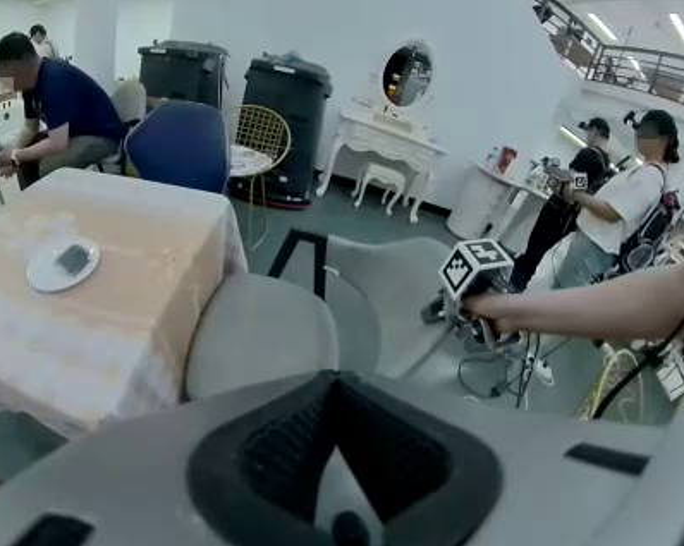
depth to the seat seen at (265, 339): 65.1 cm
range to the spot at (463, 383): 127.7 cm
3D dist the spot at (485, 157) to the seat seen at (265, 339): 279.3 cm
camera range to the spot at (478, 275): 34.5 cm
